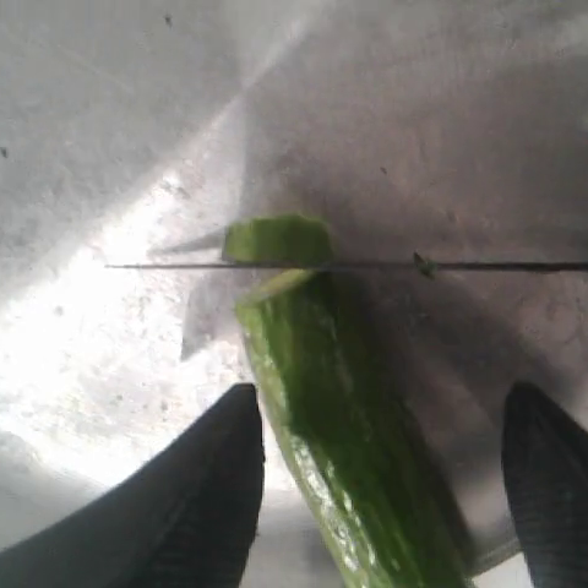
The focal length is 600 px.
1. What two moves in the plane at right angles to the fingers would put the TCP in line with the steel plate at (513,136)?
Move 3.2 cm right and 5.0 cm up to align with the steel plate at (513,136).
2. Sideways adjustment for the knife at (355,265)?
0.7 cm left.
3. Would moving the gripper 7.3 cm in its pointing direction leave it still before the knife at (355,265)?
no
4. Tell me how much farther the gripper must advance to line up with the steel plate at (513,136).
Approx. 4.7 cm.
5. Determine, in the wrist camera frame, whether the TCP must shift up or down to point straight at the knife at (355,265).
Should be up.
